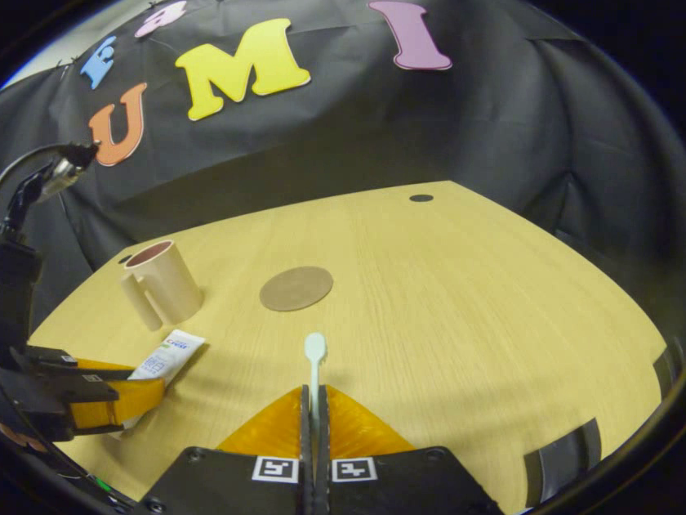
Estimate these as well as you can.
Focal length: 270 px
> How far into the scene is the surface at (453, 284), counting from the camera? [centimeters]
I'd estimate 25.4 cm.
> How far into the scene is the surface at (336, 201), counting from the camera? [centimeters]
I'd estimate 62.3 cm.
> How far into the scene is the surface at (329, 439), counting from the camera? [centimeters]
I'd estimate 8.0 cm.
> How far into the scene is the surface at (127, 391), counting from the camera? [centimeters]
I'd estimate 11.6 cm.
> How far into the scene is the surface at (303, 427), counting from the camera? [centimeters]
I'd estimate 9.0 cm.
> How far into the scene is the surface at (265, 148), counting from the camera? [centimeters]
I'd estimate 59.8 cm.
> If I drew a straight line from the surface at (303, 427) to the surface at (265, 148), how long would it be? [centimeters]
~67.3 cm
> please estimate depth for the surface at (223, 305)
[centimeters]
About 29.4 cm.
